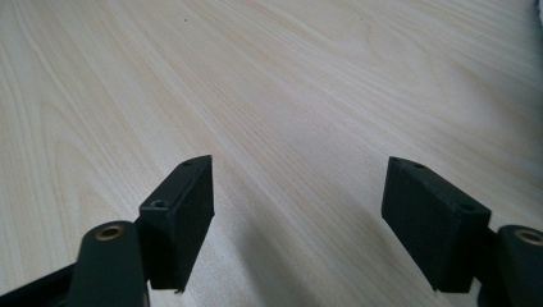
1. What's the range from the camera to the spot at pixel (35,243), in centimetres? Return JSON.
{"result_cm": 13.1}
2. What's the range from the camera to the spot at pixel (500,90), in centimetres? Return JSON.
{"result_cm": 13.2}
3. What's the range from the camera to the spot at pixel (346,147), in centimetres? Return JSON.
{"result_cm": 13.1}
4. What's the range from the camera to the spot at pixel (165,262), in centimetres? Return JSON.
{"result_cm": 6.5}
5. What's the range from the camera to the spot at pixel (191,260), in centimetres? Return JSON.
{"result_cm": 7.5}
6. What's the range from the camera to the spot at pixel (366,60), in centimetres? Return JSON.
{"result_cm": 15.4}
